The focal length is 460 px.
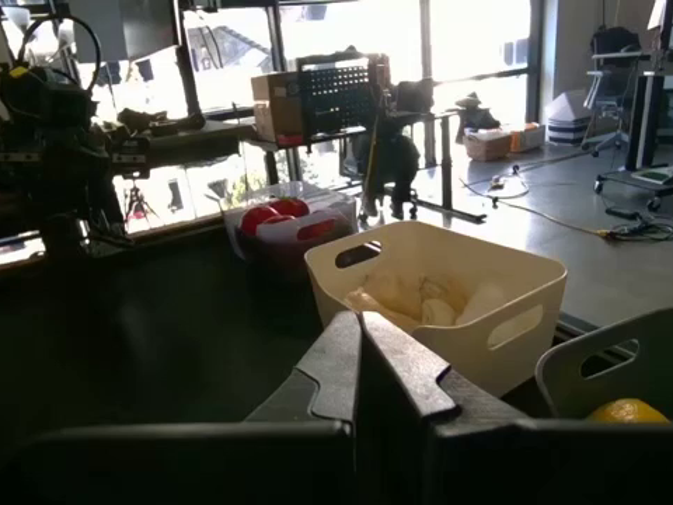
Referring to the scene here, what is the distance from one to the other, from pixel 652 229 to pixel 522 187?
3.940ft

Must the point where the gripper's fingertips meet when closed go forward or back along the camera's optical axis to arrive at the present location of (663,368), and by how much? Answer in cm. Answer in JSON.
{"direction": "forward", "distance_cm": 17.4}

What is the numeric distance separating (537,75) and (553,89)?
26.4 centimetres

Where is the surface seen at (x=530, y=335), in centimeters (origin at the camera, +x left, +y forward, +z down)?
(-13.7, 32.5, 5.9)

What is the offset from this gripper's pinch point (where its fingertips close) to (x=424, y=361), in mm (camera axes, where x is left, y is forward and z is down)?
(-8, -33, 0)

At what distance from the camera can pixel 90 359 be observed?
1.452 ft

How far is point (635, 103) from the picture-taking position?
11.638ft

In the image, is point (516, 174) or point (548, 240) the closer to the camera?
point (548, 240)

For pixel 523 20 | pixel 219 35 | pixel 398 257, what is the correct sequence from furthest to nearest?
pixel 523 20 → pixel 219 35 → pixel 398 257

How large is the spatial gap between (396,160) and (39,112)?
274.1 centimetres

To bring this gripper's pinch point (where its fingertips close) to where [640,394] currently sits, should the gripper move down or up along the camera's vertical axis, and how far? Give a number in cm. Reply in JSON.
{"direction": "down", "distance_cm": 6.9}

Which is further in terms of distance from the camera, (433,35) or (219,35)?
(433,35)

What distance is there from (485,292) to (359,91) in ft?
7.752

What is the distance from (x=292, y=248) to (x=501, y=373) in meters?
0.287

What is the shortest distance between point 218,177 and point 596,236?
2.525 metres

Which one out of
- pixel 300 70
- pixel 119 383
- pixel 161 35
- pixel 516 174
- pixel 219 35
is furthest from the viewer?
pixel 516 174

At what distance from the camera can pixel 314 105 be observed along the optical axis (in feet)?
7.974

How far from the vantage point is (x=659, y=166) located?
11.318ft

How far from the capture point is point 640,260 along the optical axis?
2.406 meters

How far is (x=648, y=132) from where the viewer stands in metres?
3.537

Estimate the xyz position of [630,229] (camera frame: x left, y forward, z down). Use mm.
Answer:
(-1755, 2754, -138)

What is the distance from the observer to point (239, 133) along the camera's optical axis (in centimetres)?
110.7

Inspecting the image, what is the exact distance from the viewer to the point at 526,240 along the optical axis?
2.806 meters

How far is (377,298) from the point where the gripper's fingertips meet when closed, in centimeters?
34.3

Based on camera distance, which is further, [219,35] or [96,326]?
[219,35]

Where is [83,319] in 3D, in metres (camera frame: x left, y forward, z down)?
(0.302, 0.528, 0.079)

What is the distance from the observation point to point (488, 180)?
4089mm
